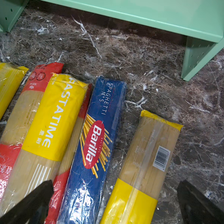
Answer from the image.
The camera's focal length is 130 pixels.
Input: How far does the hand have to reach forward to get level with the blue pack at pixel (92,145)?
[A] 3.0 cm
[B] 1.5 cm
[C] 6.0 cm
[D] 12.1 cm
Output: D
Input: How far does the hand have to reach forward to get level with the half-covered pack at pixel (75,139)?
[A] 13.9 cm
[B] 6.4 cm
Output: A
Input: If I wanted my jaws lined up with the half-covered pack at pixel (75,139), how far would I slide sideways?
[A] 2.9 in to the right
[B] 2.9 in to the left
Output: B
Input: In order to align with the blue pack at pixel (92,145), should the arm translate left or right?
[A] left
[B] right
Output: A
